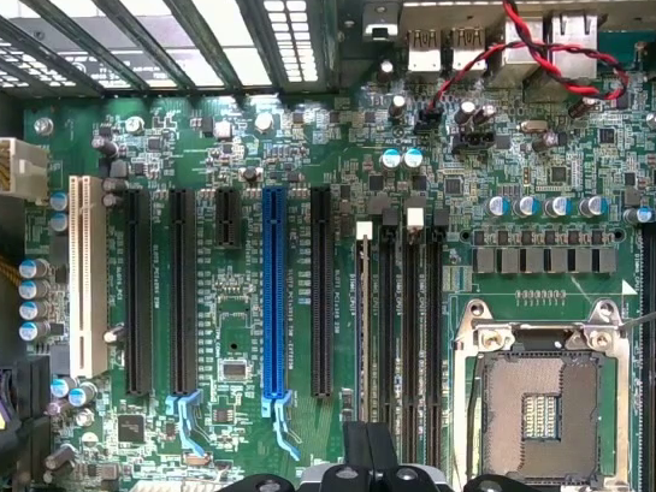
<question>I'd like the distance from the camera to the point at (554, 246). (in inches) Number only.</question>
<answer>8.2</answer>
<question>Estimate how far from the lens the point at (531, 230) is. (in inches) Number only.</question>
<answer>8.1</answer>
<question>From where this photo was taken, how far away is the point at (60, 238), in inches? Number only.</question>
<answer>8.2</answer>
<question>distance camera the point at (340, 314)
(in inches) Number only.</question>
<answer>8.2</answer>
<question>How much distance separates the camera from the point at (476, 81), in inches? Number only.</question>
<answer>8.2</answer>
